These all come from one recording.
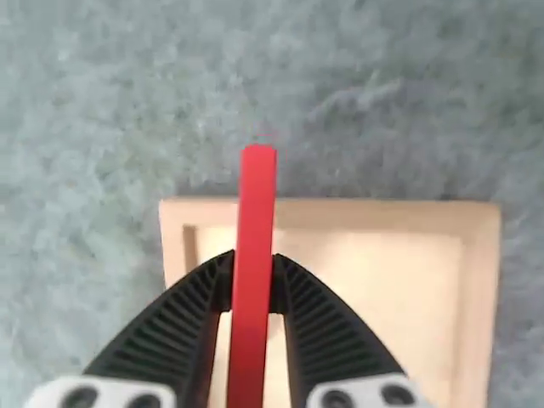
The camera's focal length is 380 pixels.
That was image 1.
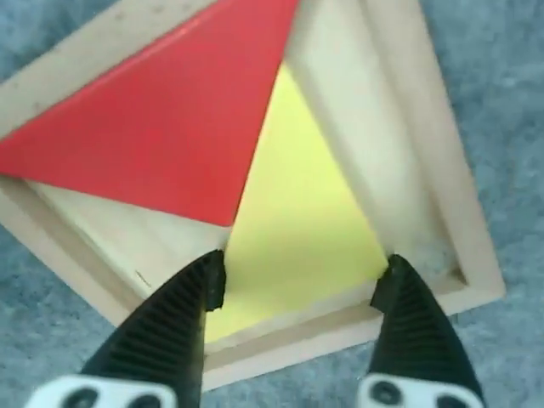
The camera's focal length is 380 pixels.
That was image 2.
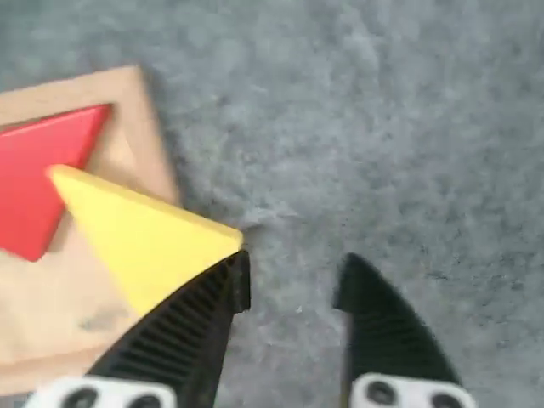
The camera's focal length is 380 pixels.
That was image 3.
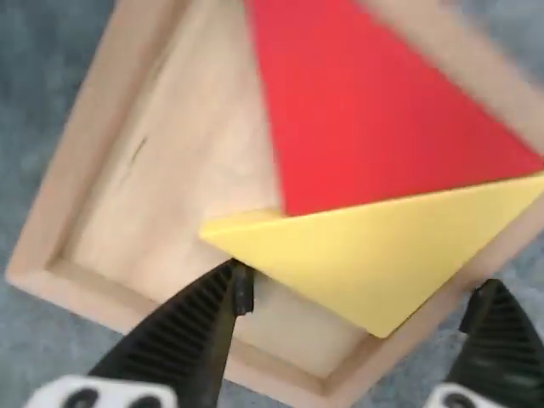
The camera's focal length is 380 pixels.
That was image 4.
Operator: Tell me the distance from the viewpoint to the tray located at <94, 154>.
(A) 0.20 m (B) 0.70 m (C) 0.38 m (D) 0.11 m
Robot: D
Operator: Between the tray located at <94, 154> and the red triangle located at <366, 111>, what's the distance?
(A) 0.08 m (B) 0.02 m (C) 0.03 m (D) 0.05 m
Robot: A
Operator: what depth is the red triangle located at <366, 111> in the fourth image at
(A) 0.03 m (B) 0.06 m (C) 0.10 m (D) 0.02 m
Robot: C
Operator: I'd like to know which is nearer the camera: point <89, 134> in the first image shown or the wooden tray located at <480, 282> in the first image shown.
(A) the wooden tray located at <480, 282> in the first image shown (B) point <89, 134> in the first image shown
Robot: A
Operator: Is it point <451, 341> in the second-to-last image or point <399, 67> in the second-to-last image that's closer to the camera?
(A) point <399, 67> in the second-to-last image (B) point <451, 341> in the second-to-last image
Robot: A
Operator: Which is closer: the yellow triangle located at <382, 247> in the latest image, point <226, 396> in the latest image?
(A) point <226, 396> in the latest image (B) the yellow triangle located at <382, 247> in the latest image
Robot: B
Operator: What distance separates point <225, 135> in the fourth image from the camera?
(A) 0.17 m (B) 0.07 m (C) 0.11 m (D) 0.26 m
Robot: C
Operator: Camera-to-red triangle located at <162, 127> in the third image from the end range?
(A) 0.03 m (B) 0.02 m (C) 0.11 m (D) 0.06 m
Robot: C
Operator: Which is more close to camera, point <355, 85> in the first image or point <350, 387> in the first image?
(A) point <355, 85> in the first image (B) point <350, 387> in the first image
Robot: B
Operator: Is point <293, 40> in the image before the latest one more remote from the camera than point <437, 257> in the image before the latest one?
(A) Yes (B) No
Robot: B
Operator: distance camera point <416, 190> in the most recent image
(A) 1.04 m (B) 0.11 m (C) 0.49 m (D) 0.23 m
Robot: B
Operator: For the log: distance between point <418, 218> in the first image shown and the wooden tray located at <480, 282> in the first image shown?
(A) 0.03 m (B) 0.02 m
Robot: A
